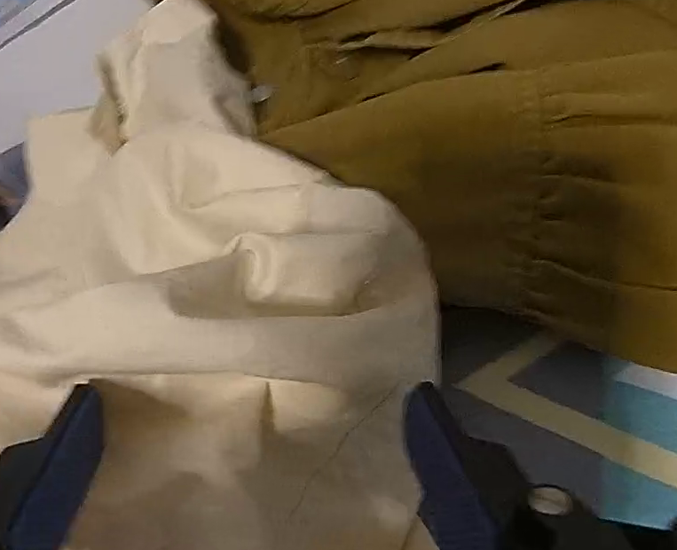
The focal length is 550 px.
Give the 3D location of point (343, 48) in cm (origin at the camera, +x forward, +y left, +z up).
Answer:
(23.3, -0.5, 10.3)

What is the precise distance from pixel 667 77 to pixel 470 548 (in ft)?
0.509

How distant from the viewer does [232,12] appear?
10.96 inches

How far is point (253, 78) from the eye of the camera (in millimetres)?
263

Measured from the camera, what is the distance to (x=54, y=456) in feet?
0.265

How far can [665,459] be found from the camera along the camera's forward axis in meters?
0.142

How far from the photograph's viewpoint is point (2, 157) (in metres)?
0.490

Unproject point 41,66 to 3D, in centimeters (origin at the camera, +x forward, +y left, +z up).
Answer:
(41.6, 26.6, 19.2)

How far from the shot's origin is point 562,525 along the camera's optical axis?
72 millimetres

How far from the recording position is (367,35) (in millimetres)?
227

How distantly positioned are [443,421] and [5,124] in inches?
21.72

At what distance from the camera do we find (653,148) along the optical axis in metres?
0.151

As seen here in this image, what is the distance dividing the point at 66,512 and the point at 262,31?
0.256 m

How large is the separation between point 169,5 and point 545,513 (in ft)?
0.962

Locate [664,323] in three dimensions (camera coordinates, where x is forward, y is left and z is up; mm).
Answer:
(149, -104, -16)

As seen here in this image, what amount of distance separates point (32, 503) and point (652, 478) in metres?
0.165

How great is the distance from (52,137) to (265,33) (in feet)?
0.564

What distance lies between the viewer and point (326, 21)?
24.5 cm
